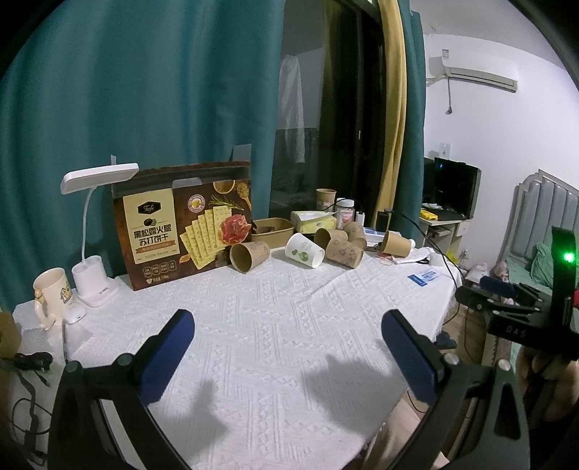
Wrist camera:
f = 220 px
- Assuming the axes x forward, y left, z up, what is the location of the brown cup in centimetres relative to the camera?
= (55.1, 9.1, -2.6)
